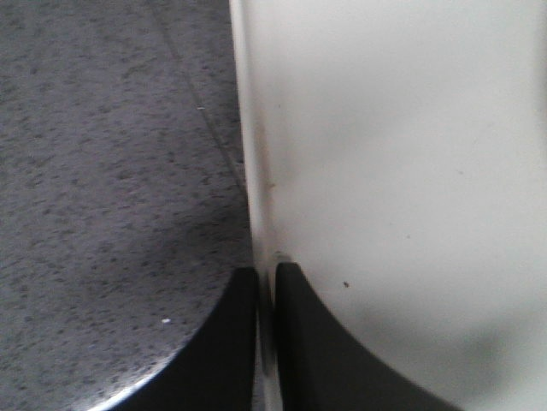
distance from camera to the point at [279, 231]? Use meters.
0.144
Checking: how far is the point at [361, 41] from my camera right now? Use meters.
0.151
Of the two, the point at [307, 342] and the point at [171, 306], which is closest to the camera?
point at [307, 342]
Of the two, the point at [399, 318] and the point at [101, 352], which is closest to the camera?
point at [399, 318]
At what distance from the camera does the point at [341, 109] appear? Use meters.
0.150
how far the point at [101, 352] from the point at [399, 318]
Use meters.
0.156
What is the Euclidean distance between the point at [341, 109] and the point at [361, 41]? Use meters.
0.025
Distance, the point at [279, 231] to the point at [307, 342]? Use meters.
0.067
